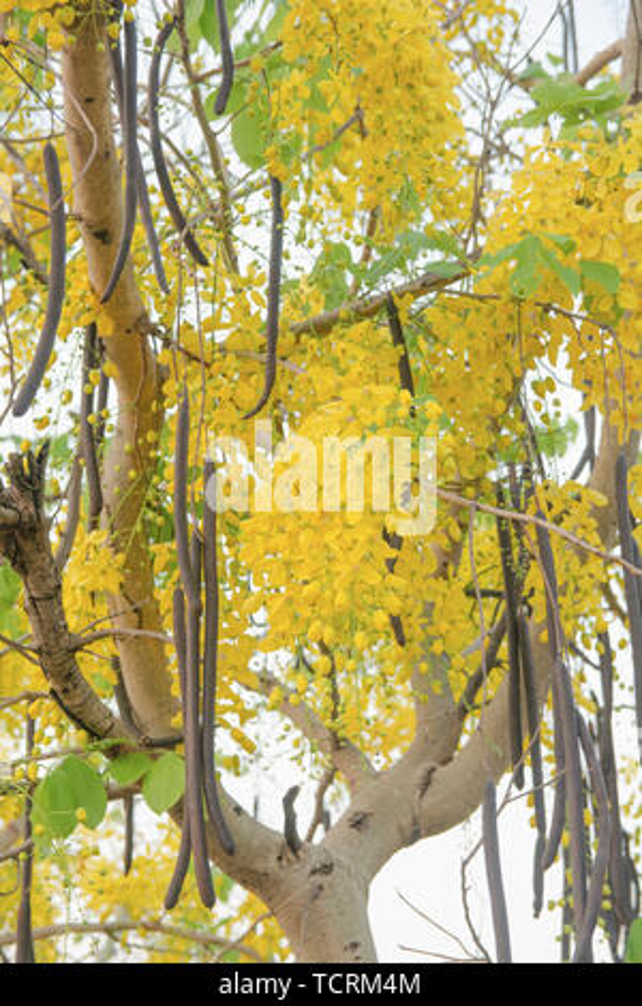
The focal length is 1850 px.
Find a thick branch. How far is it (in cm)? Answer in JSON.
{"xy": [127, 369], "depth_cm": 214.5}
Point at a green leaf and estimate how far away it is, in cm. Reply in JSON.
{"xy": [69, 797], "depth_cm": 206.9}
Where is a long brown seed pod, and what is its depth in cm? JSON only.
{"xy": [568, 726], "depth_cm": 177.9}
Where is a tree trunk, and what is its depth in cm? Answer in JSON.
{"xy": [324, 910], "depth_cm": 230.8}
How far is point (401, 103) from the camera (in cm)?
207.6
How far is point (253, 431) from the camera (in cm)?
199.4
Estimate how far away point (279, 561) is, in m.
1.815
